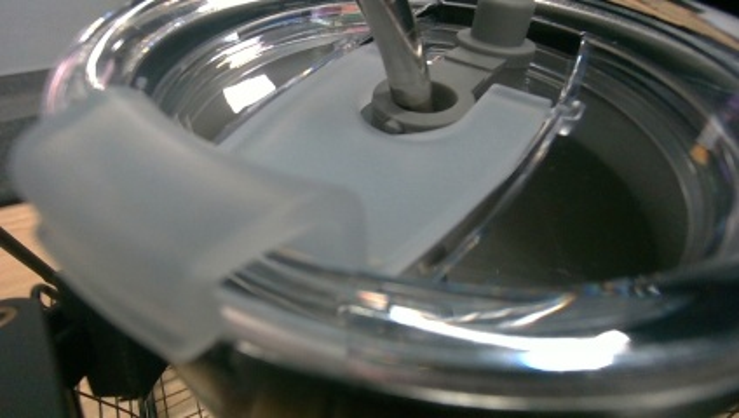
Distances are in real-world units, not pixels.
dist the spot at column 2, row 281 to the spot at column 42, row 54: 1.47 metres.
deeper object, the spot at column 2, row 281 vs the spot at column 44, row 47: The spot at column 44, row 47.
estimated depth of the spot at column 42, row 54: 1.25 metres.
